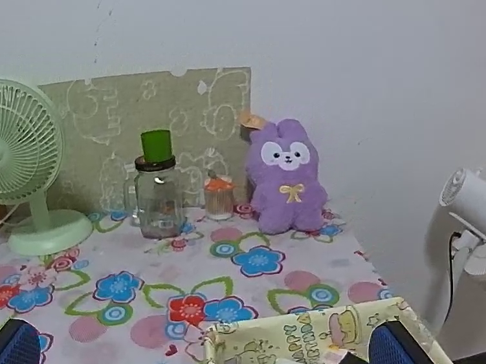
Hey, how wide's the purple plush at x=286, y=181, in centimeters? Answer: 12.6 centimeters
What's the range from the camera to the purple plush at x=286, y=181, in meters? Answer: 0.688 meters
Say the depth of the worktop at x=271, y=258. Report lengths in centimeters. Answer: 62.2 centimeters
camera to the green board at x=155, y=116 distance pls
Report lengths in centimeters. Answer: 76.9 centimeters
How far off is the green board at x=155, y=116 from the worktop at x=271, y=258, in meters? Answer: 0.361 meters
